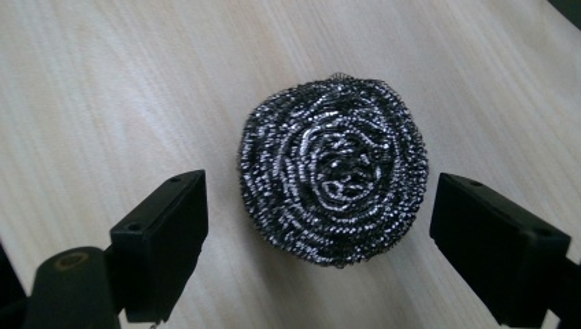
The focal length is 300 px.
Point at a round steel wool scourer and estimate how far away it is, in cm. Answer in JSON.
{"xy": [333, 161], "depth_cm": 8.1}
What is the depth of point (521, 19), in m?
0.120
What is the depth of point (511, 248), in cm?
6.3
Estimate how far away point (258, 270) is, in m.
0.121
